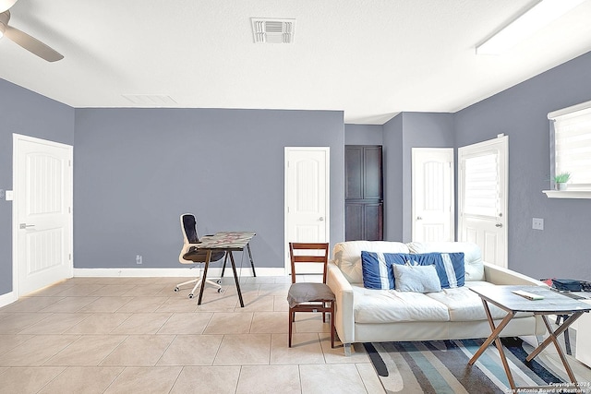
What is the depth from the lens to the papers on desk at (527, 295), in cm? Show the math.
Edge pixels: (512, 291), (542, 299)
Real size across the view ~ 21.8 cm
Size in the image = sqrt((542 - 512)**2 + (299 - 291)**2) = 31 px
Focal length ~ 320 px
Depth = focal length * real size / size in the image = 320 * 21.8 / 31 = 225.0 cm
